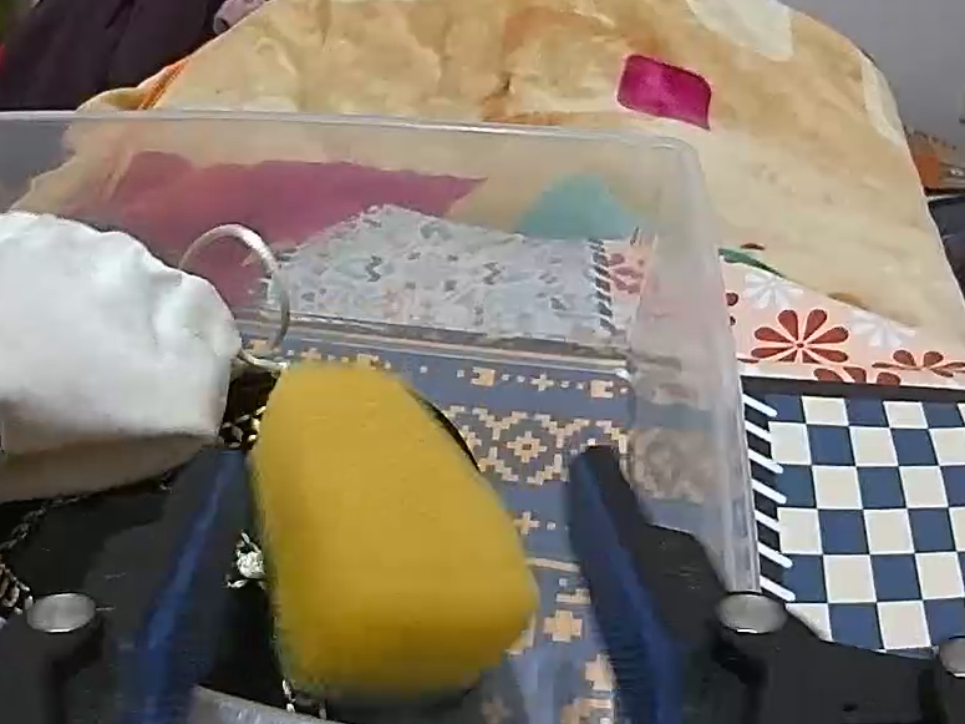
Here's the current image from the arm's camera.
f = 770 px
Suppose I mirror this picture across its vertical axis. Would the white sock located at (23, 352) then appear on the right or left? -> Right.
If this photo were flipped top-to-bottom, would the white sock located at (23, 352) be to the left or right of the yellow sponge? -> Left.
